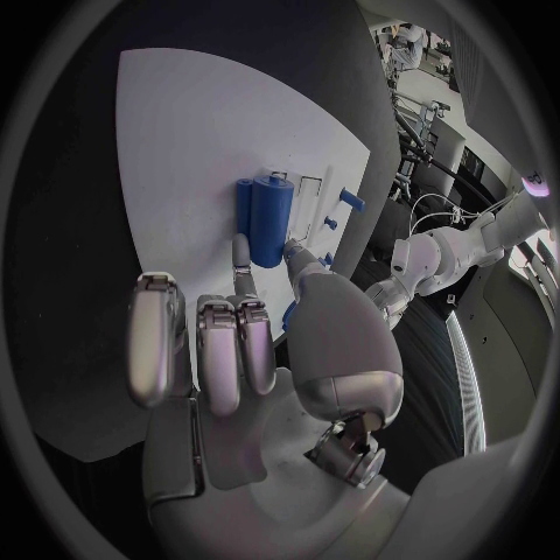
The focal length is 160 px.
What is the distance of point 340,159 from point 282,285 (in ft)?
0.606

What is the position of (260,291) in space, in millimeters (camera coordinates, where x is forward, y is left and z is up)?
(222, 22, -13)

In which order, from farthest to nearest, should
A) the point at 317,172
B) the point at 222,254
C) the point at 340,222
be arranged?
1. the point at 340,222
2. the point at 317,172
3. the point at 222,254

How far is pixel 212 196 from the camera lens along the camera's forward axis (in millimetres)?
111

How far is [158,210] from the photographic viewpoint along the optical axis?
8.5 cm

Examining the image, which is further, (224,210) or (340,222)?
(340,222)

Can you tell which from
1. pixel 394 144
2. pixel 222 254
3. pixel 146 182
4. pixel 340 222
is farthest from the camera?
pixel 394 144

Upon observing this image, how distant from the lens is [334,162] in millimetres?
193

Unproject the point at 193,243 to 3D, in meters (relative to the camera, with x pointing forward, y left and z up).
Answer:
(0.118, 0.068, 0.024)

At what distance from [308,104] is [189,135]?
0.392 ft

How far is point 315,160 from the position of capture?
0.167 metres

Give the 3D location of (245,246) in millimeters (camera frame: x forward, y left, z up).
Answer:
(125, 25, 21)

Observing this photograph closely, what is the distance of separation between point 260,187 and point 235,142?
3.7cm

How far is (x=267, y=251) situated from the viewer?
130 mm

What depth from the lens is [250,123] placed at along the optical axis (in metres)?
0.099

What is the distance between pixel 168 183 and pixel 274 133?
0.309ft

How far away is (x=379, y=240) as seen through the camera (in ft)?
4.065

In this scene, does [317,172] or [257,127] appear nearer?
[257,127]

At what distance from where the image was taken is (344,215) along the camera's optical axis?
0.301 meters

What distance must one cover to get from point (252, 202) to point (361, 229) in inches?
18.87

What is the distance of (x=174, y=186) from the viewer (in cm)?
8.6

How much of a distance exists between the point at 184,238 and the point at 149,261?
31 millimetres

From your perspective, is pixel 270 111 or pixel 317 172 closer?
pixel 270 111
